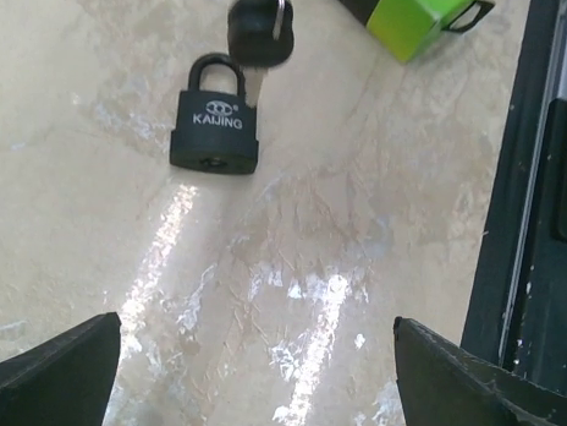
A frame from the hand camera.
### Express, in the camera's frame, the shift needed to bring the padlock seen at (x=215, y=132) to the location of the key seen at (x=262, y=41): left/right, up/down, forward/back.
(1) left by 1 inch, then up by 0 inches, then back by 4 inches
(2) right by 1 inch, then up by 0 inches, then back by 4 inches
2

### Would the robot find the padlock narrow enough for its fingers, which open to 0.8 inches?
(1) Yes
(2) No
2

